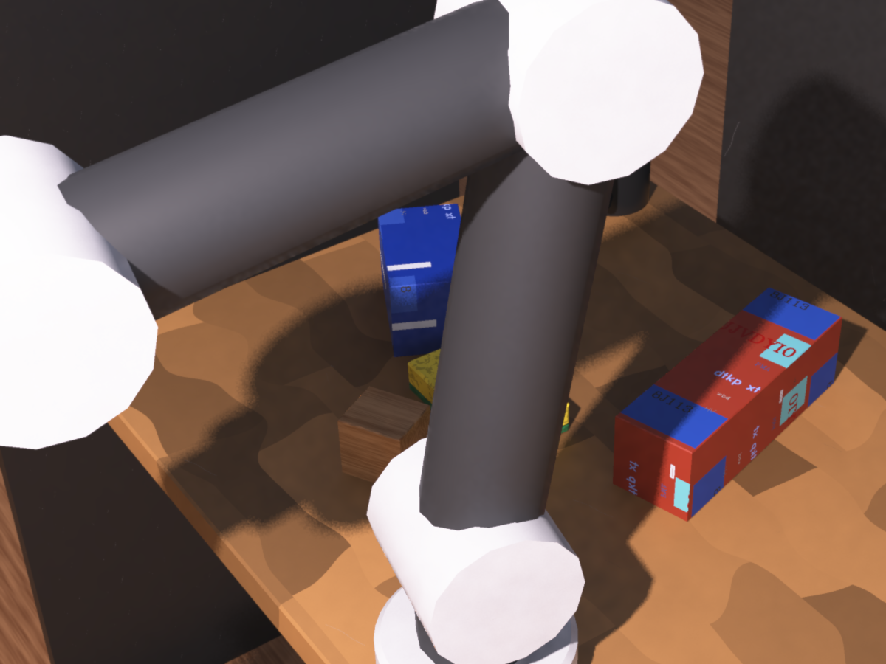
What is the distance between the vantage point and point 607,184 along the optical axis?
33.02 inches

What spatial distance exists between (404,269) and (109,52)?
41.6 cm

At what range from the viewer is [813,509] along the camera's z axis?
45.77 inches

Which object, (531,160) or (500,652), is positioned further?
(500,652)

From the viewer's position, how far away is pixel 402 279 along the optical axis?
4.227 feet

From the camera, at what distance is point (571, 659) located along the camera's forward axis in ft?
3.333

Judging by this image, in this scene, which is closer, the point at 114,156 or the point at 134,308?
the point at 134,308

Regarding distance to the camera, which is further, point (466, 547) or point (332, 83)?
point (466, 547)

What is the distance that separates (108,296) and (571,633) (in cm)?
45.4

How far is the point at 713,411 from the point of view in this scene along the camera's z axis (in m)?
1.153

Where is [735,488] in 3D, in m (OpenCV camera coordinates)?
(0.209, 0.112, 1.183)

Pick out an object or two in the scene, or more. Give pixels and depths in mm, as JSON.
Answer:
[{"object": "box", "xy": [725, 403], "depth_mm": 1160}]

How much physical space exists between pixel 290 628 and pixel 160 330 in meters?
0.354

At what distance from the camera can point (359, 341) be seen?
134.0 cm

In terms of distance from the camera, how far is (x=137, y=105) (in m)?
1.572

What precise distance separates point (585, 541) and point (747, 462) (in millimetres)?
143

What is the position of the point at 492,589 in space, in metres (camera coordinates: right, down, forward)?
(0.028, 0.146, 0.939)

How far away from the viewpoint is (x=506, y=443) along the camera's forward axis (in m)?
0.904
